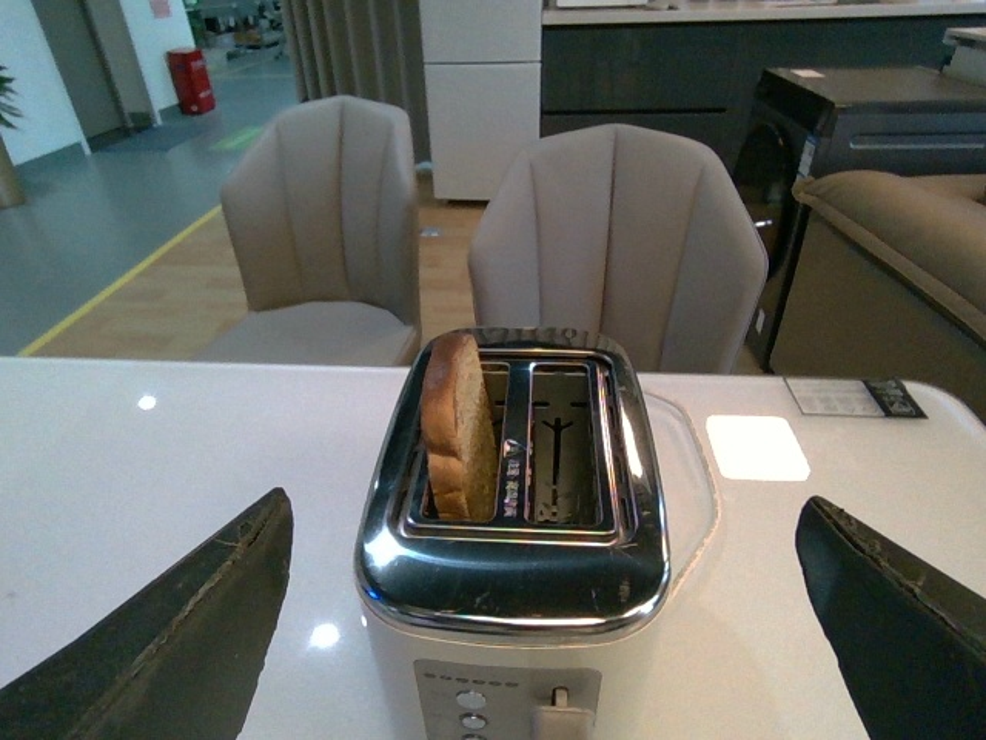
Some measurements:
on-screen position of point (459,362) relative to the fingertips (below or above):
above
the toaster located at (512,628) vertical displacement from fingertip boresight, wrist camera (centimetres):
14.9 down
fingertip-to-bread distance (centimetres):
22.7
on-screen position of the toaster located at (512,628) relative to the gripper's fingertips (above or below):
below
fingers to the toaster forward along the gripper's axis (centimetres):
9.3
